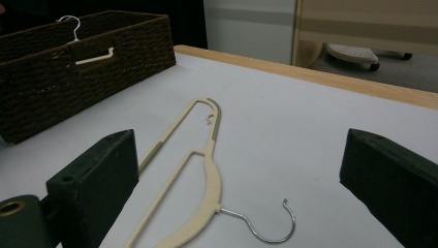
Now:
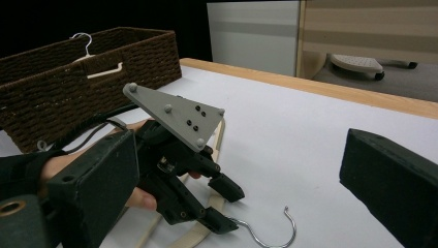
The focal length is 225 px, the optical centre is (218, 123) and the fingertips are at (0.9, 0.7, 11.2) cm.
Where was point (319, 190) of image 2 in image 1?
[319, 182]
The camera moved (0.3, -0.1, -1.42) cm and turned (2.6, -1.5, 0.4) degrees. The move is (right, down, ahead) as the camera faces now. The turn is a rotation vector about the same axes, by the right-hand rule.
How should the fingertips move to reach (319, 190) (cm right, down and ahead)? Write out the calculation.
Match in image 1: (319, 182)
Lens distortion: small
Corrected for the turn = (319, 182) rotated by (-2.6, 1.5, -0.4) degrees = (328, 193)
Shift in x = 328 − 319 = 9 px, too small to triangulate
Depth by eye ≈ 26.8 cm
Right of the camera = (x − centre x) × depth / focal length = (319 − 218) × 26.8 / 225 = 12.0 cm
Down from the camera = (y − centre y) × depth / focal length = (190 − 123) × 26.8 / 225 = 8.0 cm
Offset = (right, down, depth) − fingertips = (12.0, 8.0, 26.8) − (0.9, 0.7, 11.2) = (11.1, 7.3, 15.6) cm
Is that point where the fingertips would close? no
